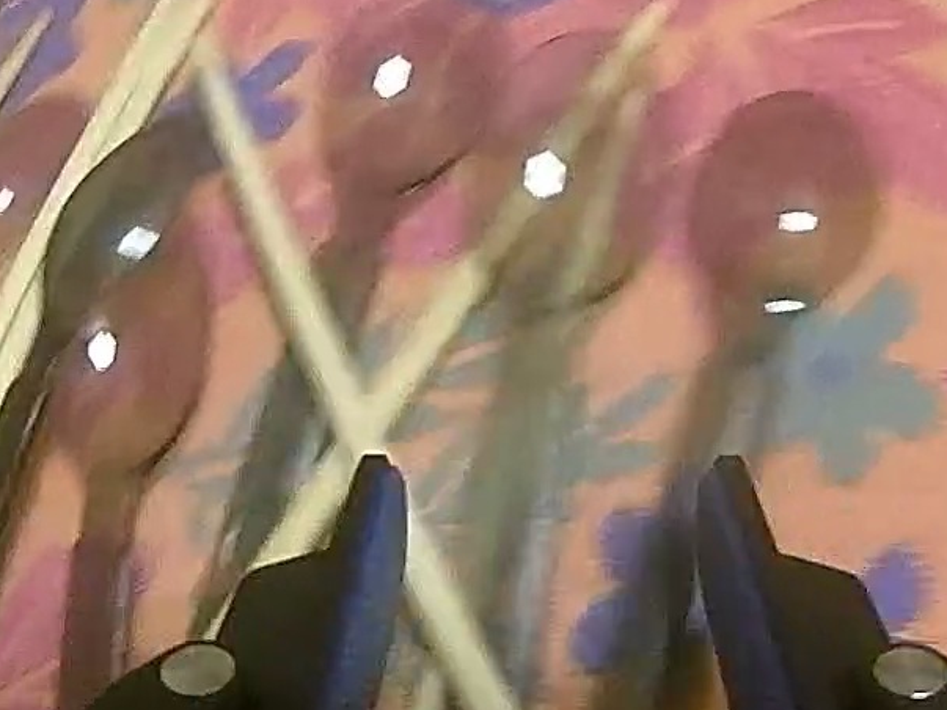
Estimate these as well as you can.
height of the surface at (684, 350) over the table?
Its height is 0.0 cm.

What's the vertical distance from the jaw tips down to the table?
The tips are 1.5 cm up.

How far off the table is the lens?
It's 14.4 cm up.

